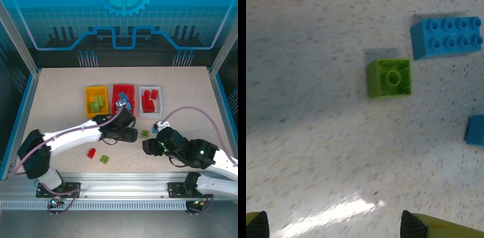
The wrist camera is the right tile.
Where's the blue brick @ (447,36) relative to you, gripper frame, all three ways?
right by 10.2 centimetres; up by 6.3 centimetres; forward by 16.3 centimetres

